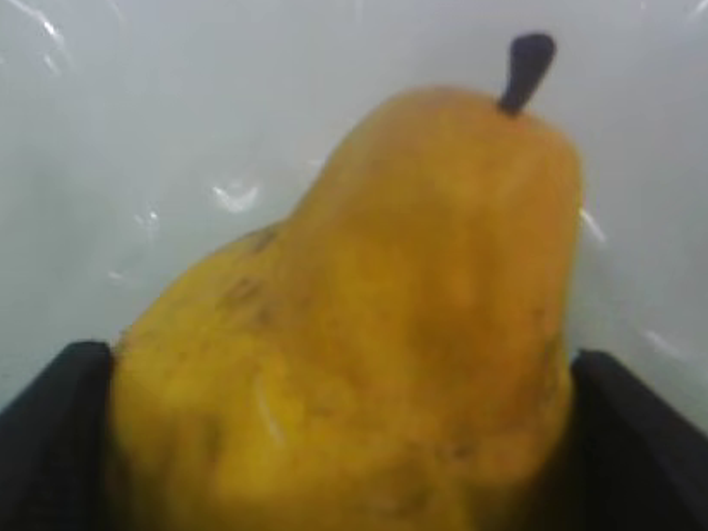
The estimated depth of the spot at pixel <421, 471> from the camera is 8.3 cm.
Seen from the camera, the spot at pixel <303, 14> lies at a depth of 16.8 cm.
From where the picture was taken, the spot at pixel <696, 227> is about 16.5 cm away.
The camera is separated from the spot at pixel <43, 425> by 9.5 cm.
